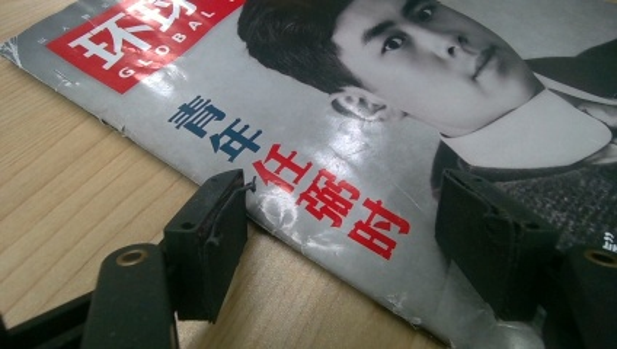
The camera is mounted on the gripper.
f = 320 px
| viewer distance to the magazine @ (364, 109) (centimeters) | 14 |
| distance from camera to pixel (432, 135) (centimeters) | 13 |
